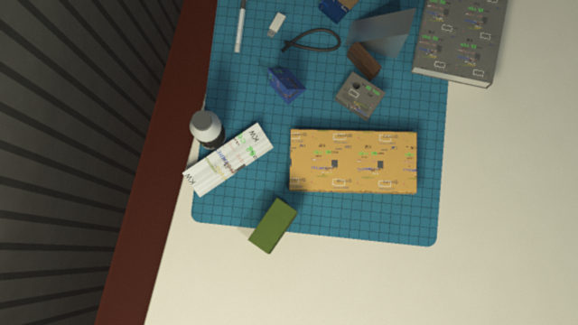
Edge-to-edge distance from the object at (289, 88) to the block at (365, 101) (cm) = 5.3
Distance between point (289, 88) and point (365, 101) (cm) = 14.3
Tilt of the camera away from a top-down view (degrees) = 8
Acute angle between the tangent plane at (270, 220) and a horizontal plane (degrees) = 0
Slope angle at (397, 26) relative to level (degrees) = 54
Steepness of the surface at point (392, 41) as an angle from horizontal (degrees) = 90
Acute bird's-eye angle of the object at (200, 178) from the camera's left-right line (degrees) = 34
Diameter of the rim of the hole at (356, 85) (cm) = 1.3
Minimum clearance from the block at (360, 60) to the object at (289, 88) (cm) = 9.2
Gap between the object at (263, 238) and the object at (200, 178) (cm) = 8.4
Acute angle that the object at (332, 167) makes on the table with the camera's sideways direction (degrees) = 1
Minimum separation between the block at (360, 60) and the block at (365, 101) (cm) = 0.9
